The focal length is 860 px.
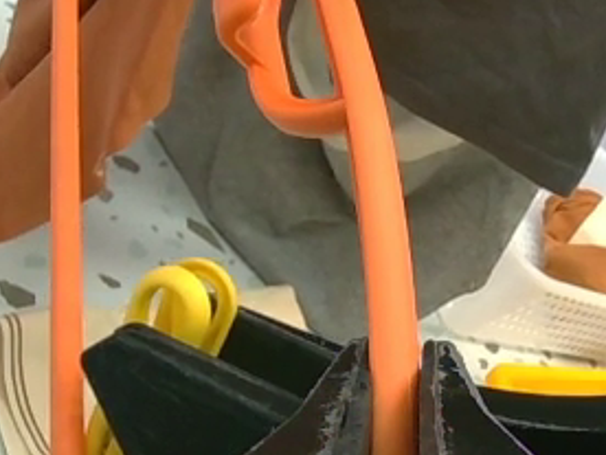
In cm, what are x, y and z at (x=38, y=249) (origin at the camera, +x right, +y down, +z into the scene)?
(-13.7, 1.1, 48.1)

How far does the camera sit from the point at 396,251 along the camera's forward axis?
133mm

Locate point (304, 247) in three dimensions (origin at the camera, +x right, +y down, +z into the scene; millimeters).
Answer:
(2, 13, 572)

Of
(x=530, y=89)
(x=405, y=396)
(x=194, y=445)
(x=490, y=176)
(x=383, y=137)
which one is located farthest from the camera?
(x=490, y=176)

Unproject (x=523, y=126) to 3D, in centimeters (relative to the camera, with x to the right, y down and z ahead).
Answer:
(10.7, -4.9, 40.6)

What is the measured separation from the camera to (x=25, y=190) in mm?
382

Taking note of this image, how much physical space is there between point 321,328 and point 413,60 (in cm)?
19.8

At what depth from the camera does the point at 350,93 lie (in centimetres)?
14.8

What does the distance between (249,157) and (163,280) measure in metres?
0.383

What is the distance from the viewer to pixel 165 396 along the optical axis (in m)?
0.168

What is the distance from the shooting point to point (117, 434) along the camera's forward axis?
17.7 centimetres

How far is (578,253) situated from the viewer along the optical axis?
2.633ft

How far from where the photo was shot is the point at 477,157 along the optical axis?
20.27 inches

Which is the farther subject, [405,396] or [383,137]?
[383,137]

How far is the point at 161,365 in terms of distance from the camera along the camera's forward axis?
0.167m

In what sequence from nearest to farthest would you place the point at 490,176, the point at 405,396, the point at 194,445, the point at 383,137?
the point at 405,396
the point at 383,137
the point at 194,445
the point at 490,176

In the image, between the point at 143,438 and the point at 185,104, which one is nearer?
the point at 143,438

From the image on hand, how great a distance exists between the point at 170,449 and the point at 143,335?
0.073ft

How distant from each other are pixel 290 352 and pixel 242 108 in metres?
0.380

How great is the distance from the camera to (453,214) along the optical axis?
53.1 centimetres

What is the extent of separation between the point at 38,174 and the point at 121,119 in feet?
0.193

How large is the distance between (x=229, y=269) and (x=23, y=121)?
8.73 inches

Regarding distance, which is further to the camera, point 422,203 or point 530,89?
point 422,203
